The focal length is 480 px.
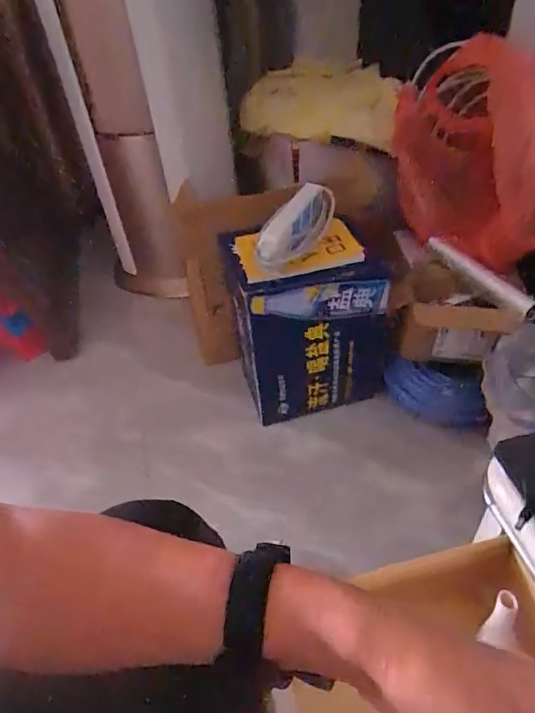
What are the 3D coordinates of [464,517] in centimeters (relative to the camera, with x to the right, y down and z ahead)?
(31.7, 25.9, 78.1)

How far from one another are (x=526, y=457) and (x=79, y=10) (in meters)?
1.151

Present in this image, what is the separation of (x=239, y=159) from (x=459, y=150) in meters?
0.481

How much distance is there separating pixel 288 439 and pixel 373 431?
16.7cm

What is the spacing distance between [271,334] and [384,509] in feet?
1.183

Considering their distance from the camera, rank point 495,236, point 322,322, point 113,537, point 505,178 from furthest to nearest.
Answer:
point 495,236 > point 505,178 > point 322,322 > point 113,537

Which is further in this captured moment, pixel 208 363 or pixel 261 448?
pixel 208 363

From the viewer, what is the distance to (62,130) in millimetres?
1185

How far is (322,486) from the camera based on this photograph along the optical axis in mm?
892

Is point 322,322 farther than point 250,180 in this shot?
No

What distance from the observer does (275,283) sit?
77.1cm

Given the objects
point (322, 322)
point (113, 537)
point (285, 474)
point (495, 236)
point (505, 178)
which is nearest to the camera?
point (113, 537)

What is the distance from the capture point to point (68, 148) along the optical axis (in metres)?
1.210

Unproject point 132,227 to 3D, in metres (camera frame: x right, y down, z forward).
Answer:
(-0.360, -0.345, 1.291)

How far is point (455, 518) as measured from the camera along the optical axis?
785 mm

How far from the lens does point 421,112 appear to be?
990 millimetres

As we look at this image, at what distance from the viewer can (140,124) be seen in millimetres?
1076

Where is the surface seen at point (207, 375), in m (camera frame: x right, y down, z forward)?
(-0.140, 0.043, 1.123)

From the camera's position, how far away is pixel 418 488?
83.9 centimetres

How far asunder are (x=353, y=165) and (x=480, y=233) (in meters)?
0.340

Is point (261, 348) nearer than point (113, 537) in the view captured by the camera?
No

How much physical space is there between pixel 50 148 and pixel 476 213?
41.63 inches

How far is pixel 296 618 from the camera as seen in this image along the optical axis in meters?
0.244
